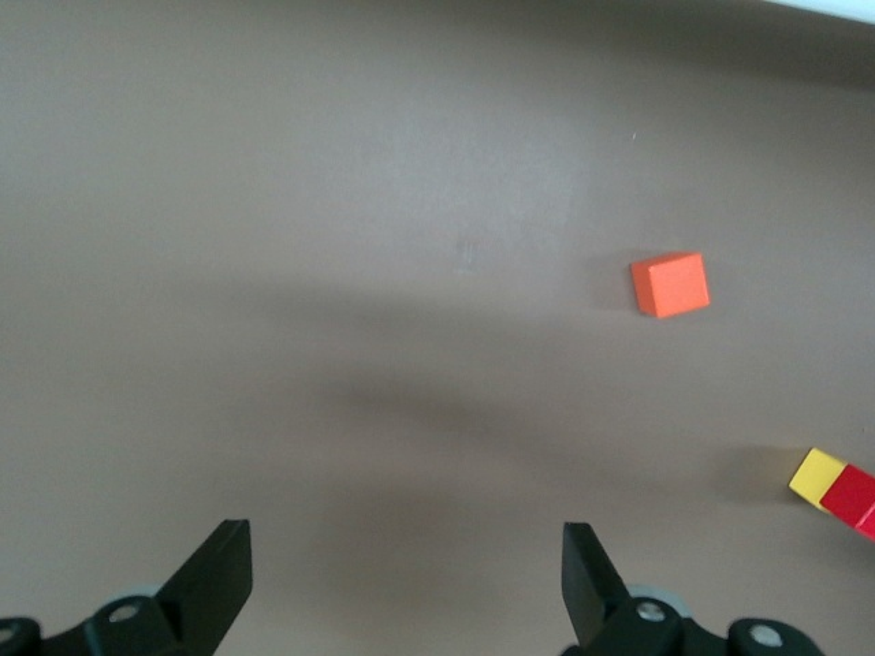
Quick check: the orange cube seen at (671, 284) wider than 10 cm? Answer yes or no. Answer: no
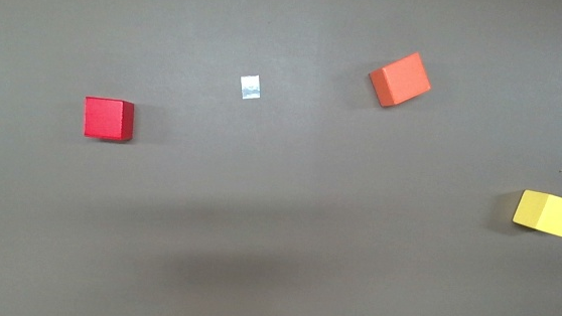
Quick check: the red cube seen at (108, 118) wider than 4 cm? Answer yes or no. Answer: yes
